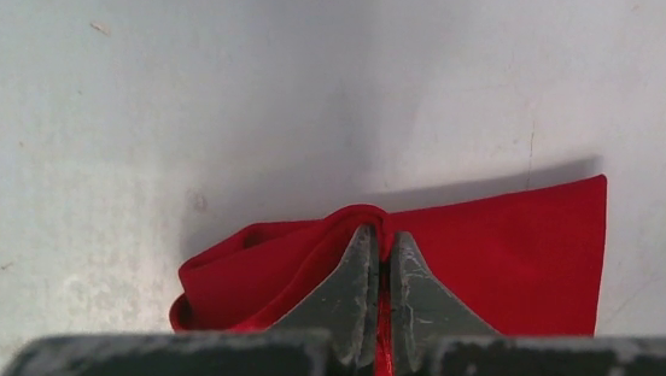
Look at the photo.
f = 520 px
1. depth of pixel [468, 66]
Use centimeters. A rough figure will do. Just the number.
16
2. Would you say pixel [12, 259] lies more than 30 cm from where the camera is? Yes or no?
No
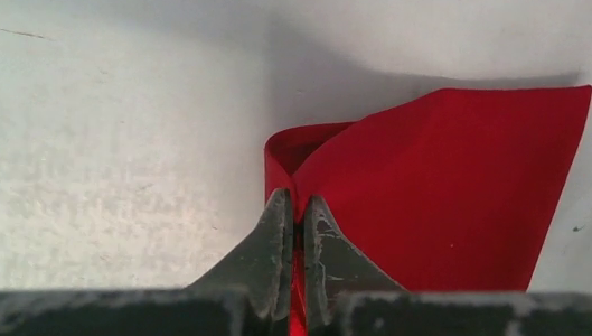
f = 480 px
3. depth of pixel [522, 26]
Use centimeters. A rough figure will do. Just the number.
23
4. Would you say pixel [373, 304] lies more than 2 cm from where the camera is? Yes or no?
Yes
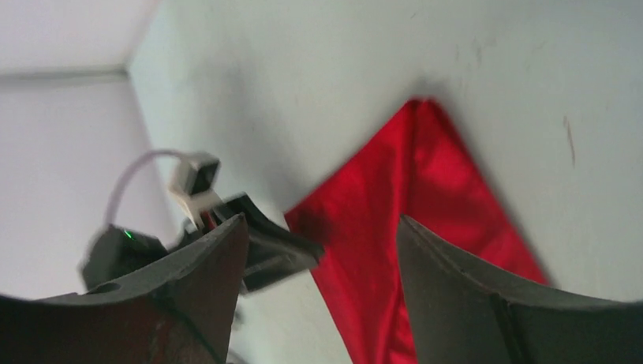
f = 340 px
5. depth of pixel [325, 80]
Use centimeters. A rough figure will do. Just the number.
31
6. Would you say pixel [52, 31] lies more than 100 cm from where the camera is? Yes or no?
No
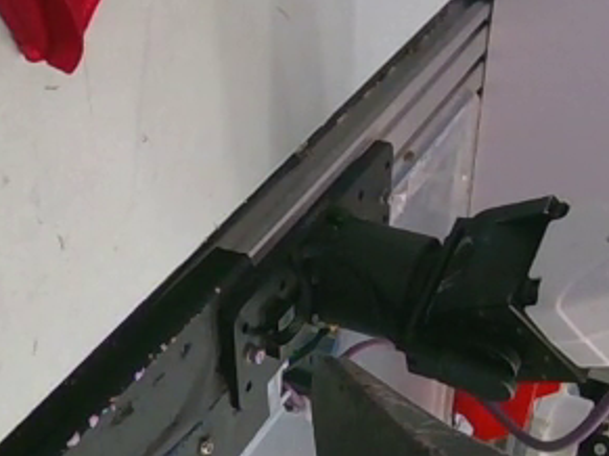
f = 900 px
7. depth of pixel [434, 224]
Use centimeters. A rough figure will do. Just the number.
74
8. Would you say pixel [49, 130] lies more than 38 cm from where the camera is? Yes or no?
No
